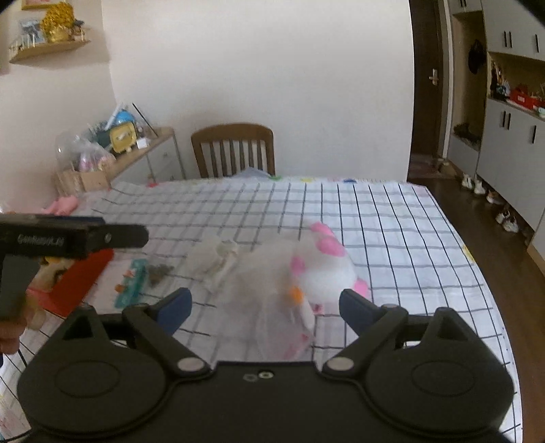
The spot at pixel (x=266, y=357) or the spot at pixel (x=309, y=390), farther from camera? The spot at pixel (x=266, y=357).
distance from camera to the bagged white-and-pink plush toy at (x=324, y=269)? 27.2 cm.
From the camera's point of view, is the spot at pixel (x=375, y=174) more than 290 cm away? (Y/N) N.
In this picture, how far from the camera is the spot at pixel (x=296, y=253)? 29.8 cm.
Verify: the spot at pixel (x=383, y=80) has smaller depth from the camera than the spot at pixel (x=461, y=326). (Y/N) N.
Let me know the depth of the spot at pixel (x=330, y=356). 26.0 cm.
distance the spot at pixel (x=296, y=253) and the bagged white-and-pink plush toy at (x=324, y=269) 4.1 cm.
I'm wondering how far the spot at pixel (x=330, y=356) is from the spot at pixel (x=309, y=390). 24.6 cm.
